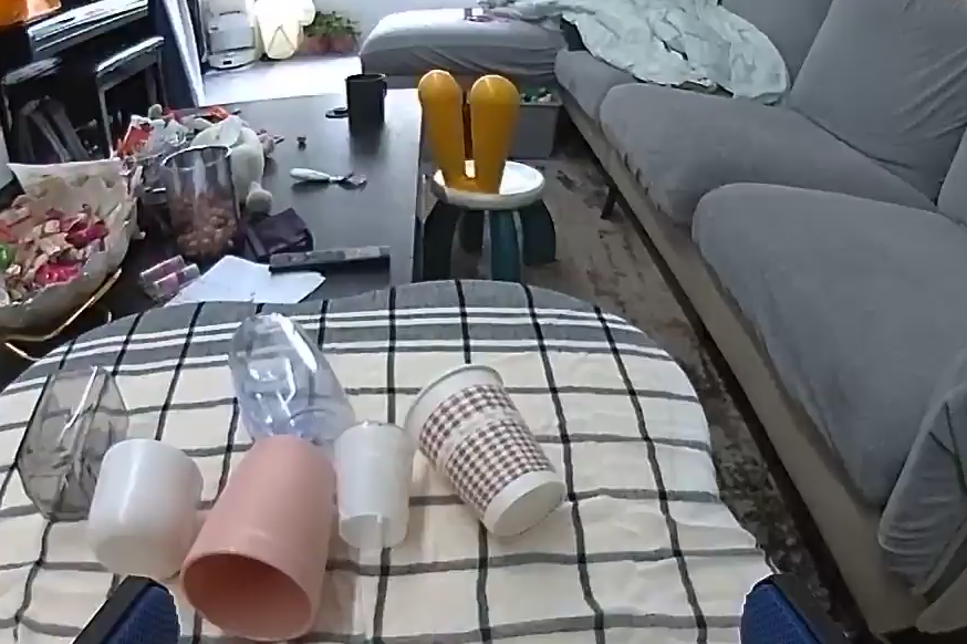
Suppose the paper cup at column 464, row 422 gets towed away from the pink cup at column 242, row 587. Which side of the paper cup at column 464, row 422 is at the back, right or left? Format: JSON
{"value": "left"}
Which way should the gripper drift, left or right, to steer clear of the pink cup at column 242, row 587? Format: JSON
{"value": "right"}
